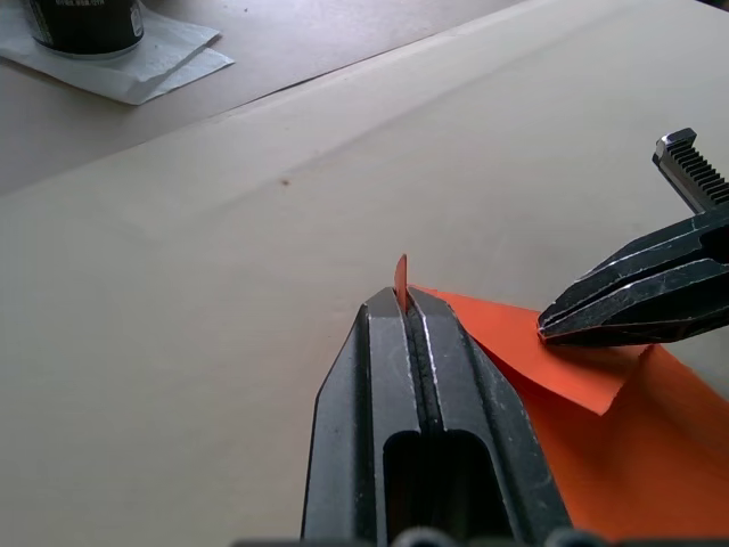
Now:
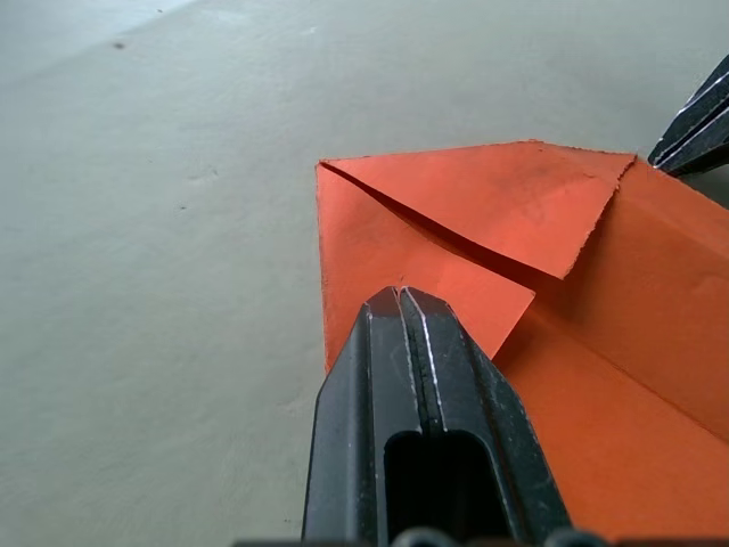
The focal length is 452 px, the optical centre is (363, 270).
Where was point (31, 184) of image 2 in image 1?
[221, 300]
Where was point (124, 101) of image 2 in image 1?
[288, 234]
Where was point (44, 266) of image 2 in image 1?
[229, 371]
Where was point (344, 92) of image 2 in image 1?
[459, 240]
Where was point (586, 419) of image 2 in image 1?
out of view
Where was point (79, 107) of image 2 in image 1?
[255, 236]
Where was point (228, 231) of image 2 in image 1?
hidden
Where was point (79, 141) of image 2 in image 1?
[254, 266]
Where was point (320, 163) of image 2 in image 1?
hidden
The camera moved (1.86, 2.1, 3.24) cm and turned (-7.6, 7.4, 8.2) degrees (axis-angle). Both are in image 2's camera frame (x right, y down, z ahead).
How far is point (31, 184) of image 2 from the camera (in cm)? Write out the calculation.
Same point in image 1: (221, 300)
Lens distortion: small
Corrected for the turn = (221, 300) rotated by (7.6, -7.4, -8.2) degrees = (156, 265)
Shift in x = 156 - 31 = 125 px
Pixels from centre = 156 - 363 = -207 px
Depth = (focal length * move right - pixels from centre * move ahead) / shift = (452 * 1.86 - (-207) * 3.24) / 125 = (840.72 - (-670.68)) / 125 = 1511.4 / 125 = 12.1 cm
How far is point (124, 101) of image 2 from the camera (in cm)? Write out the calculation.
Same point in image 1: (288, 234)
Lens distortion: small
Corrected for the turn = (288, 234) rotated by (7.6, -7.4, -8.2) degrees = (215, 187)
Shift in x = 215 - 124 = 91 px
Pixels from centre = 215 - 363 = -148 px
Depth = (focal length * move right - pixels from centre * move ahead) / shift = (452 * 1.86 - (-148) * 3.24) / 91 = (840.72 - (-479.52)) / 91 = 1320.24 / 91 = 14.5 cm
